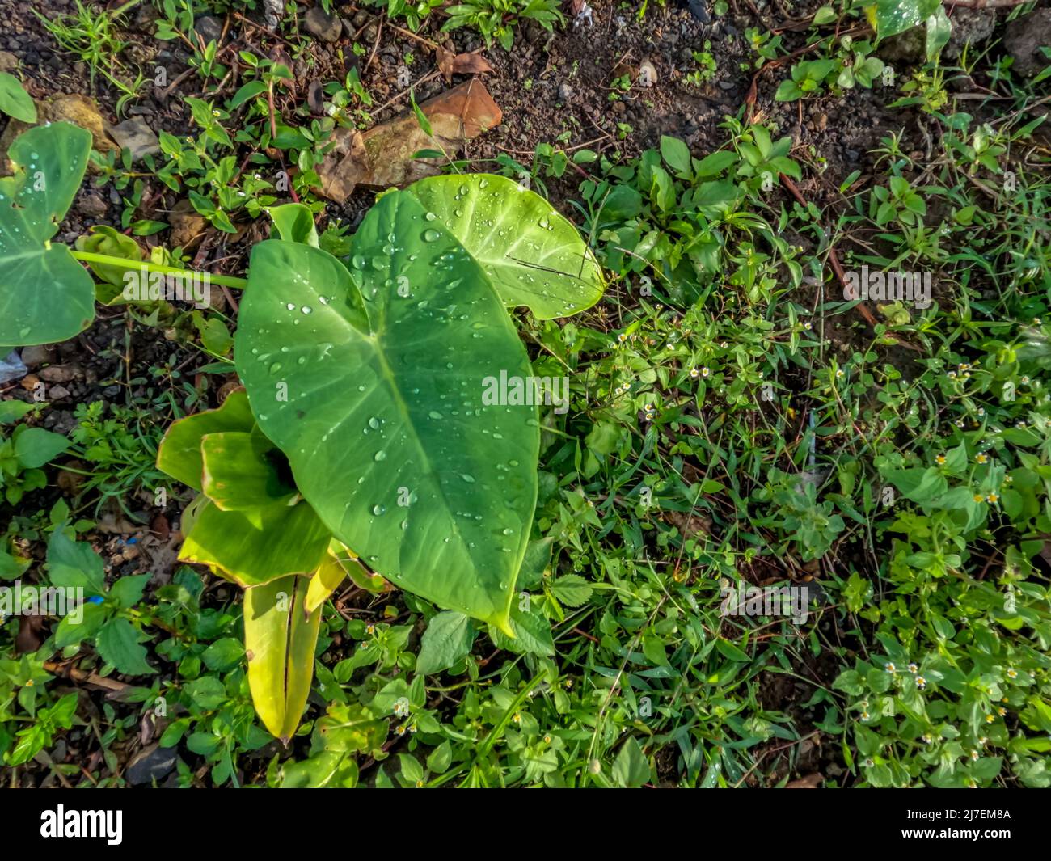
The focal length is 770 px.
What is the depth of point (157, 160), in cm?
63.6
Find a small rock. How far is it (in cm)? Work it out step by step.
Pixel: (76, 116)
Edges: (45, 99), (116, 147)
Apparent span = √((116 − 45)² + (147 − 99)²) = 86 px
Physical span ≈ 6.9 cm
Depth = focal length × physical span ÷ apparent span = 770 × 6.9 ÷ 86 = 61.8 cm
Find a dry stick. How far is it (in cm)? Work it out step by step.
Pixel: (839, 266)
Edges: (780, 174), (914, 350)
Apparent span = √((914 − 780)² + (350 − 174)²) = 221 px
Physical span ≈ 18.2 cm
Depth = focal length × physical span ÷ apparent span = 770 × 18.2 ÷ 221 = 63.4 cm
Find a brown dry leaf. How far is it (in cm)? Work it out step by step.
Pixel: (406, 141)
Edges: (322, 183), (492, 101)
Apparent span = √((492 − 322)² + (183 − 101)²) = 189 px
Physical span ≈ 15.7 cm
Depth = focal length × physical span ÷ apparent span = 770 × 15.7 ÷ 189 = 64.0 cm
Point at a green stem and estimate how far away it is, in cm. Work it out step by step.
Pixel: (156, 267)
Edges: (69, 252), (246, 284)
Apparent span = √((246 − 69)² + (284 − 252)²) = 180 px
Physical span ≈ 11.7 cm
Depth = focal length × physical span ÷ apparent span = 770 × 11.7 ÷ 180 = 50.0 cm
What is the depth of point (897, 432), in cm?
60.2
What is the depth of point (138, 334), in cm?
60.9
